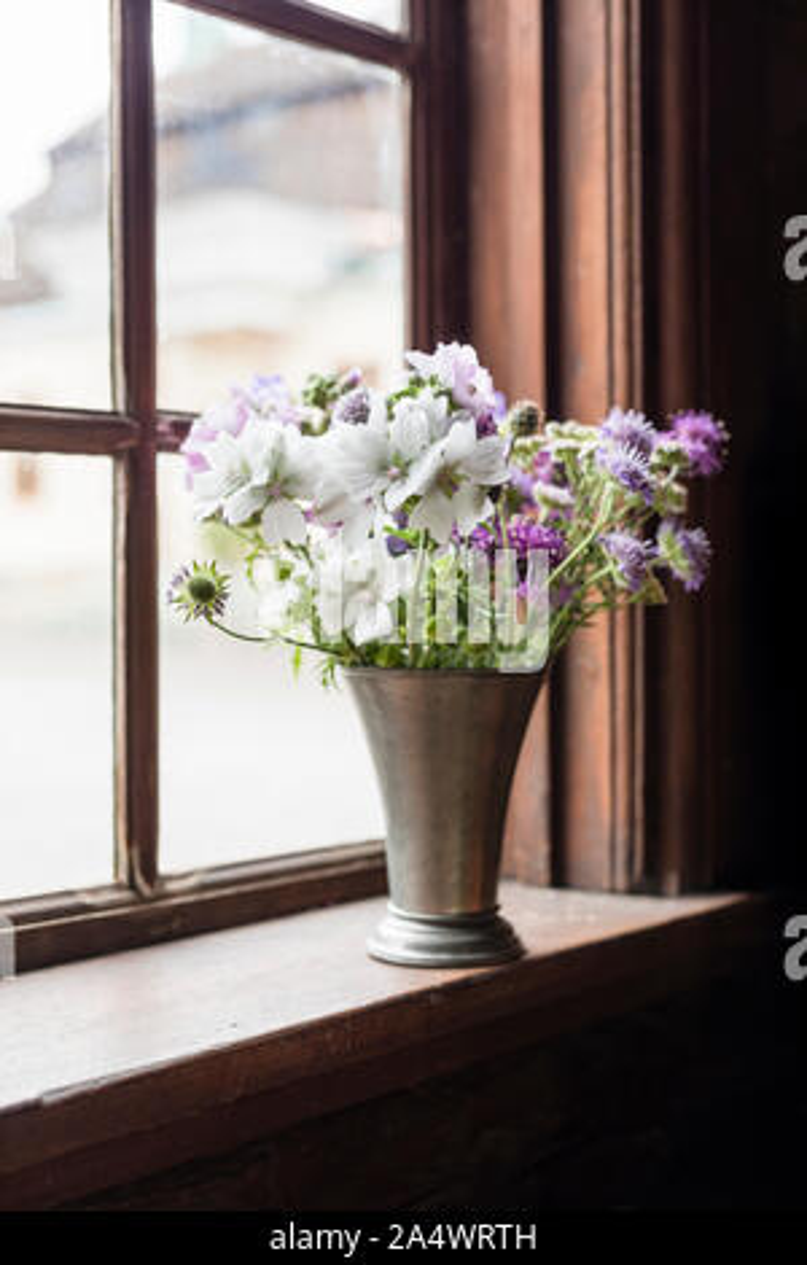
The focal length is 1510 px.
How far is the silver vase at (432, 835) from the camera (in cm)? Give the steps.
Opposite edges: (443, 669), (438, 969)
True span ~ 25.8 cm
Span in pixels = sqrt((443 - 438)**2 + (969 - 669)**2) = 300 px
Distance = focal length * true span / span in pixels = 1510 * 25.8 / 300 = 129.9 cm
